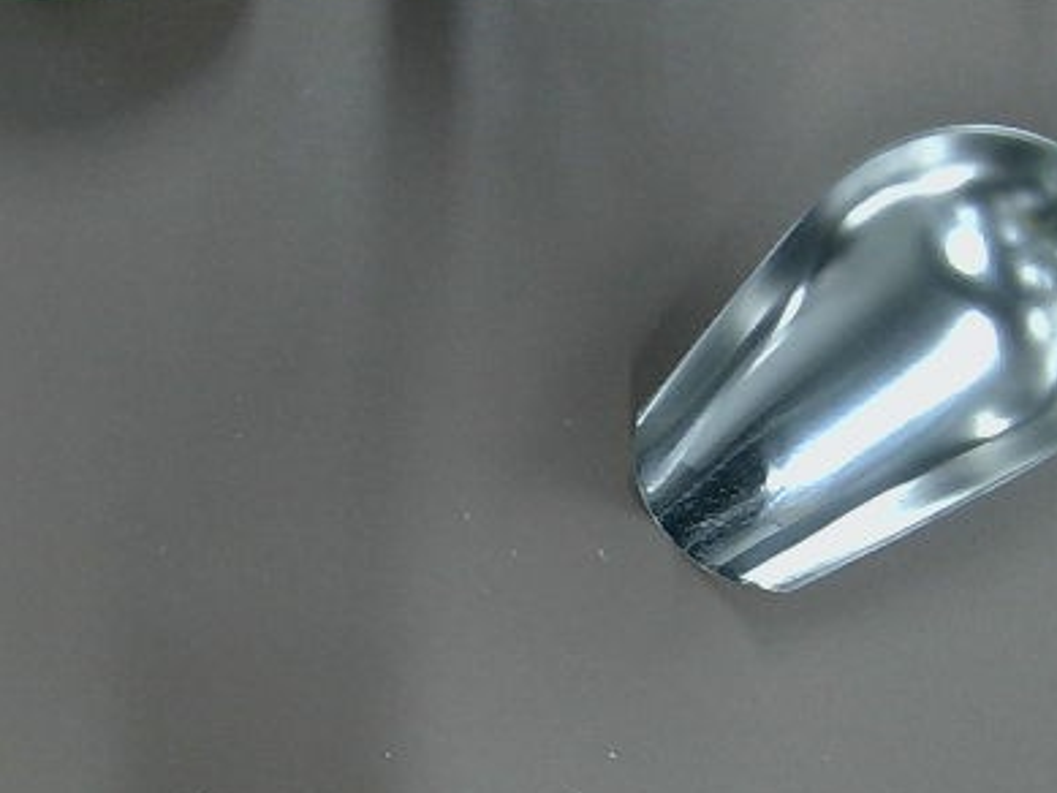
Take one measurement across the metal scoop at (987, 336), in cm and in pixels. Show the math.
Real span ~ 9.8 cm
Opposite edges: (889, 147), (1048, 454)
Span in pixels = sqrt((1048 - 889)**2 + (454 - 147)**2) = 346 px
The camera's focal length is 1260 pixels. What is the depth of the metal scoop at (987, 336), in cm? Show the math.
Distance from the camera = focal length * real span / span in pixels = 1260 * 9.8 / 346 = 35.7 cm
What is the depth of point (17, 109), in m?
0.41
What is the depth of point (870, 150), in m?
0.39
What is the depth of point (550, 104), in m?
0.40
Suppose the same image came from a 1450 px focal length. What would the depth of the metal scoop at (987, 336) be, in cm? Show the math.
Distance from the camera = focal length * real span / span in pixels = 1450 * 9.8 / 346 = 41.1 cm
